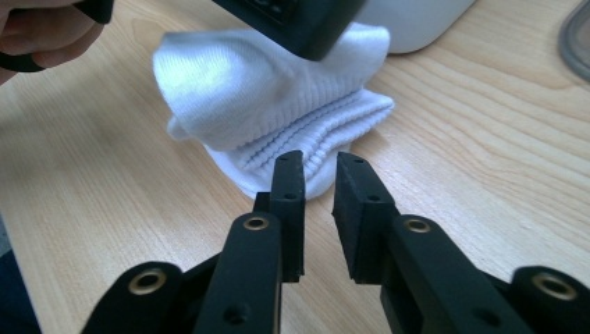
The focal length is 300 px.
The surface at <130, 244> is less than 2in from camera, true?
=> No.
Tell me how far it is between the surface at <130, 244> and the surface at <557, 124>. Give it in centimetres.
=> 21.4cm.
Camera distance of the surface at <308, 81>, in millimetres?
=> 126mm.
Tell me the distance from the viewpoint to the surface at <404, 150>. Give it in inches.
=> 5.8in.
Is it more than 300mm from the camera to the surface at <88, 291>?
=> No.
